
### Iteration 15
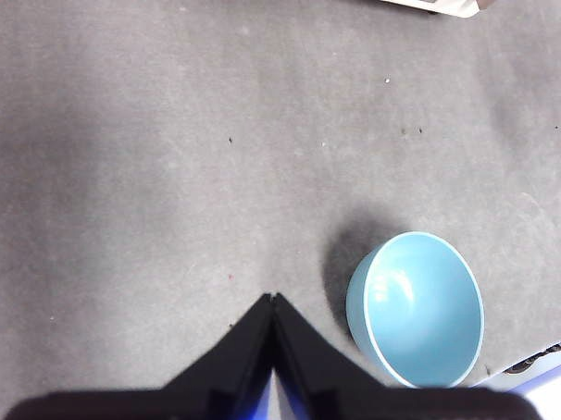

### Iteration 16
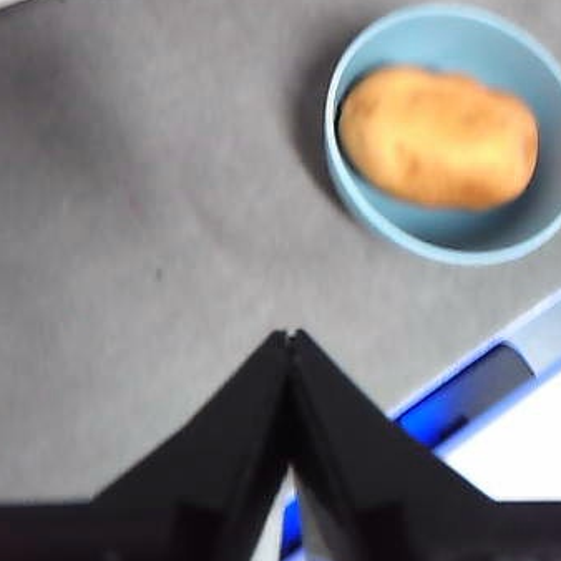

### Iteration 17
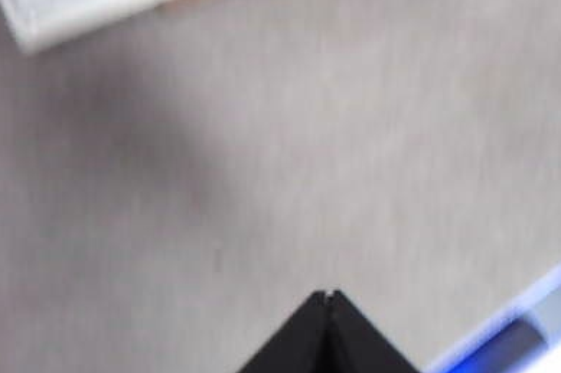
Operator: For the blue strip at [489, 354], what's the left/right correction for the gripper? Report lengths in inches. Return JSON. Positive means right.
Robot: {"right_in": 3.4}
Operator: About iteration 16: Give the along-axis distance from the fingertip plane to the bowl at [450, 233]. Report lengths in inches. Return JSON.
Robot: {"answer_in": 8.9}
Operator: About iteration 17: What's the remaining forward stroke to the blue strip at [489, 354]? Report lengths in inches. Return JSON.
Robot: {"answer_in": 7.7}
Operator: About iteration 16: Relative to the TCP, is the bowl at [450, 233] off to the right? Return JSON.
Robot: {"answer": true}
